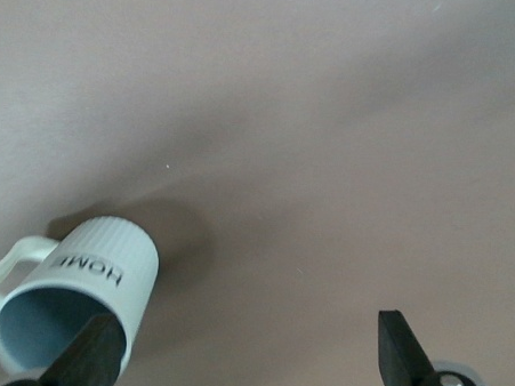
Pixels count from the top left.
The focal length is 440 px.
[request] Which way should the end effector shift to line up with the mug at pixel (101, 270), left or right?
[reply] Left
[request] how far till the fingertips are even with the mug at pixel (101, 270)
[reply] ~4.8 in
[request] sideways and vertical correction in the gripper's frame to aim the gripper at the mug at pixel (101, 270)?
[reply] Left 4.1 in / down 1.1 in
